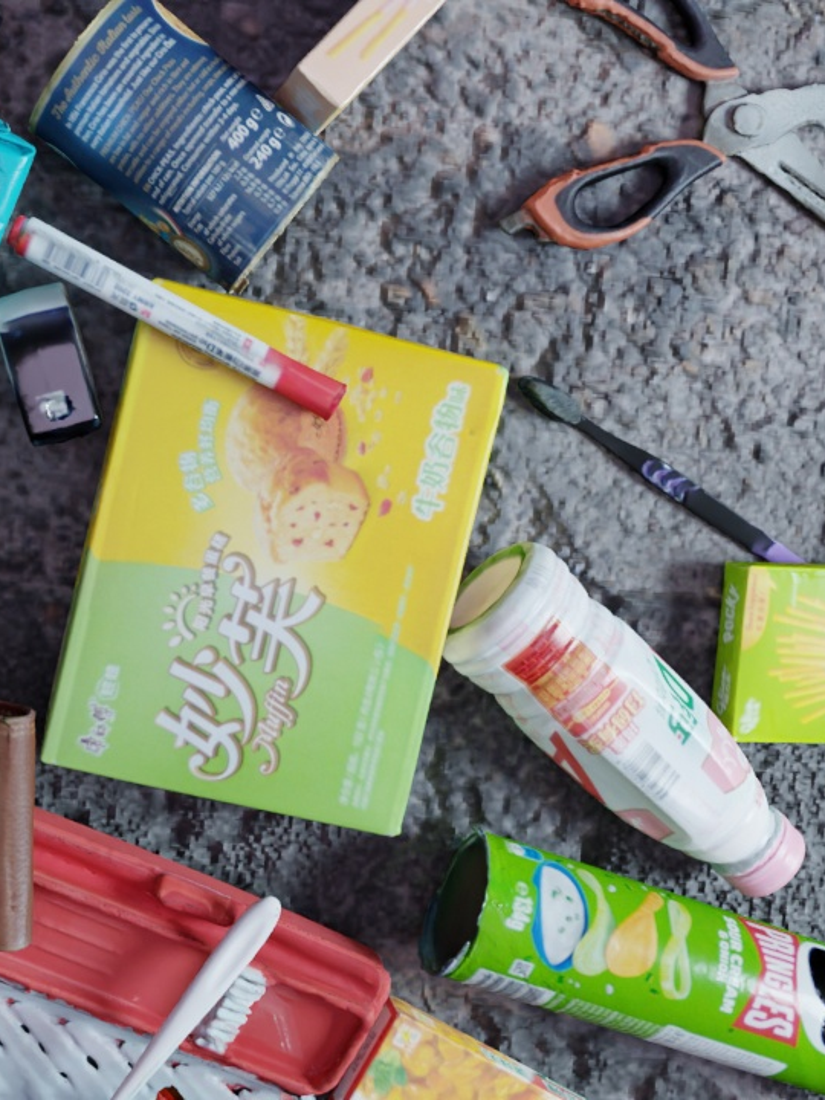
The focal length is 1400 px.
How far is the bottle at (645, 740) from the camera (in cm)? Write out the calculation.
Edges: (466, 576), (784, 886)
Physical size ~ 20.2 cm
Size in the image = sqrt((784 - 466)**2 + (886 - 576)**2) = 444 px
Depth = focal length * physical size / size in the image = 1400 * 20.2 / 444 = 63.7 cm
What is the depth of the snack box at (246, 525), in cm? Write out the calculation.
Edges: (338, 321), (222, 803)
Physical size ~ 21.5 cm
Size in the image = sqrt((338 - 222)**2 + (803 - 321)**2) = 496 px
Depth = focal length * physical size / size in the image = 1400 * 21.5 / 496 = 60.7 cm
